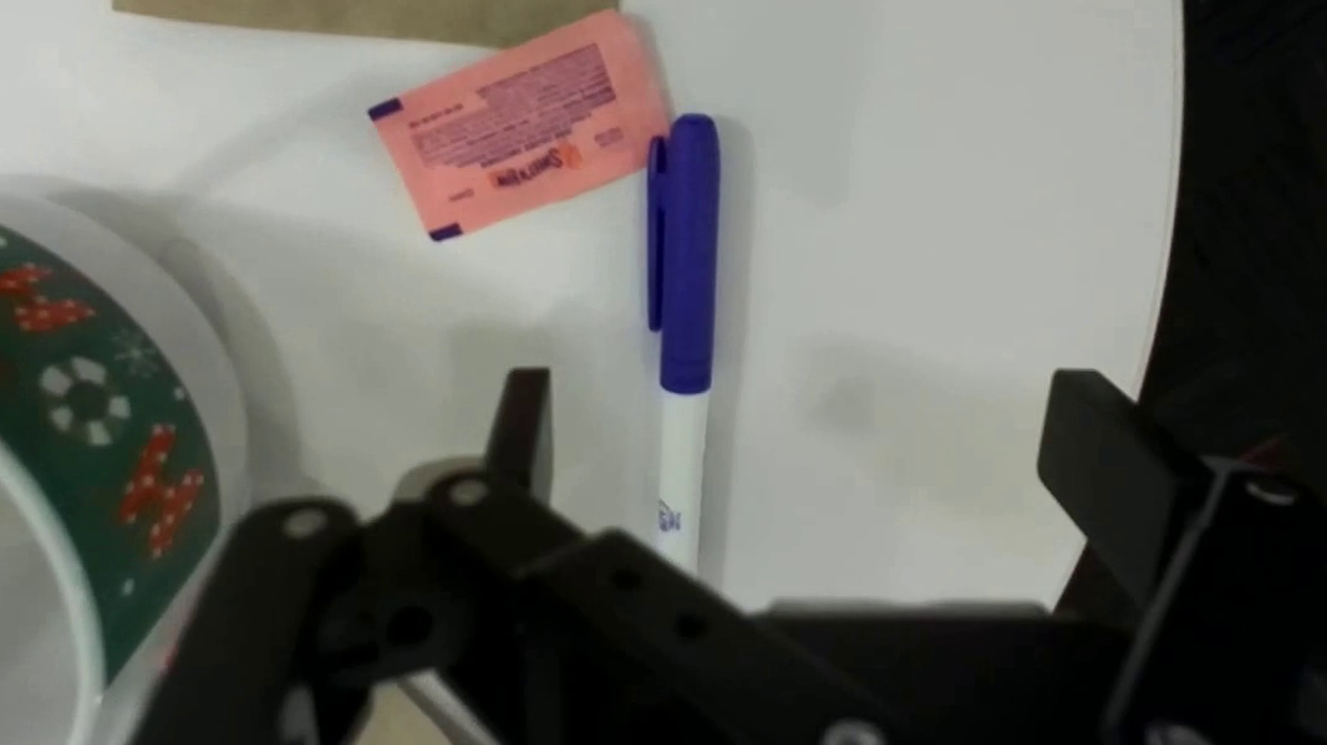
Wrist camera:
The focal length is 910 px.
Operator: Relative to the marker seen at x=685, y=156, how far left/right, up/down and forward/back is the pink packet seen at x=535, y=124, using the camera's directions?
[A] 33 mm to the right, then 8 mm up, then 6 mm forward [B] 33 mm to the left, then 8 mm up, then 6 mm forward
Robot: [B] 33 mm to the left, then 8 mm up, then 6 mm forward
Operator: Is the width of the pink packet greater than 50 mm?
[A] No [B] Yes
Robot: [A] No
